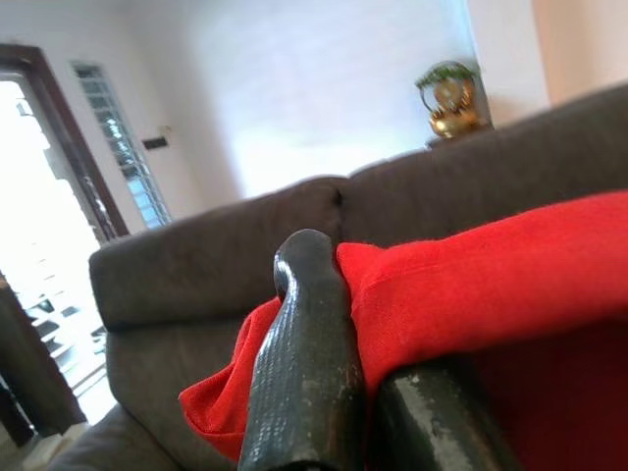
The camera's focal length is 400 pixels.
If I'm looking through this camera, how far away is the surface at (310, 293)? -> 6.3 centimetres
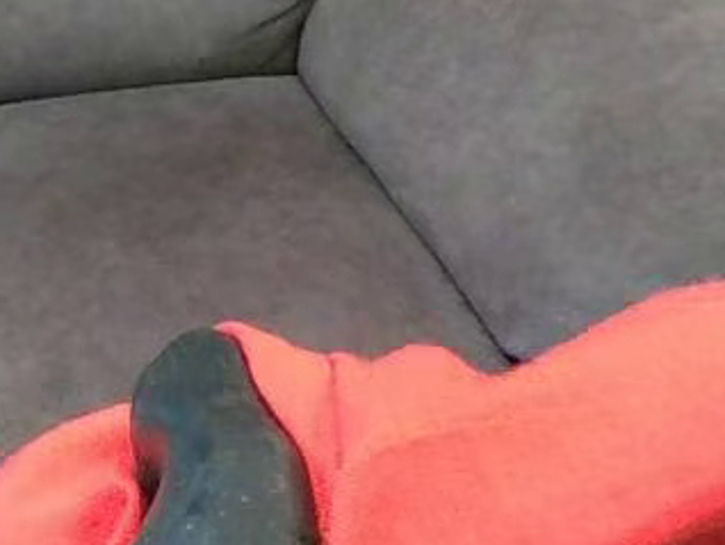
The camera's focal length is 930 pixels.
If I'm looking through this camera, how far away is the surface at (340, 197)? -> 60.5 centimetres
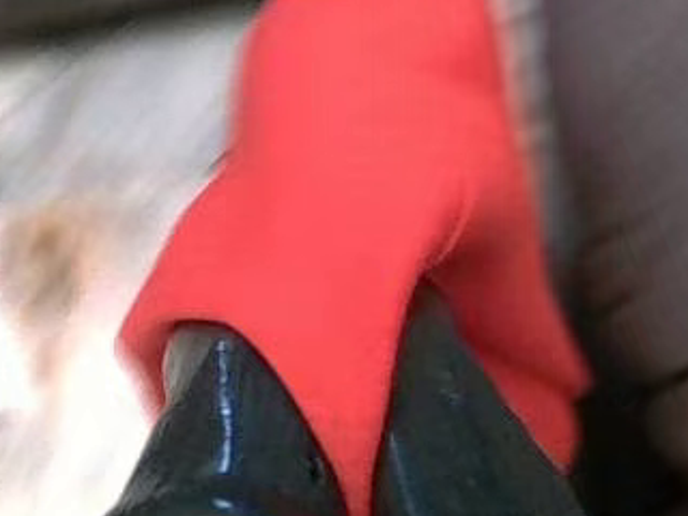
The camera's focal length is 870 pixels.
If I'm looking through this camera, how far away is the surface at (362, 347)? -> 6.8 centimetres
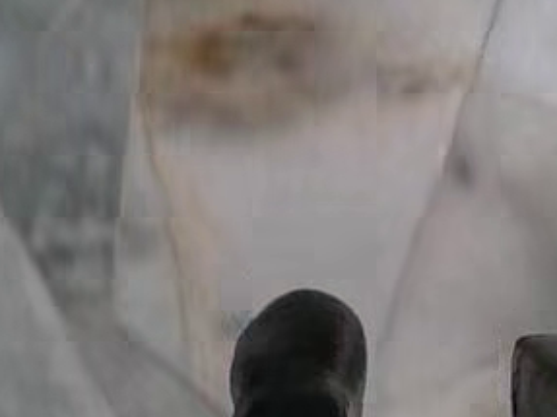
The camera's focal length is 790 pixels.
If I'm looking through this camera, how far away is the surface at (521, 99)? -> 57.5 centimetres
